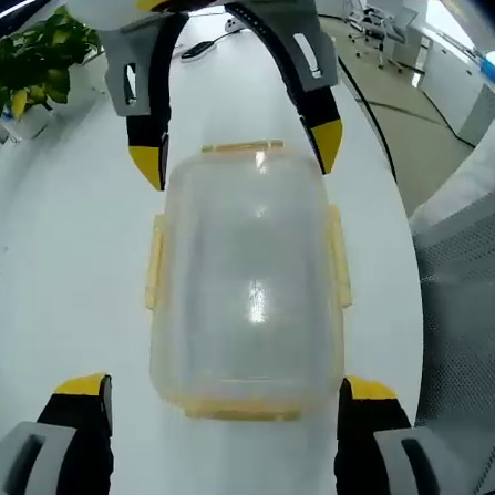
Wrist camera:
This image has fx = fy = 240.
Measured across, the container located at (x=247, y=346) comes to 6 in.
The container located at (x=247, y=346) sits 7 in from the camera.
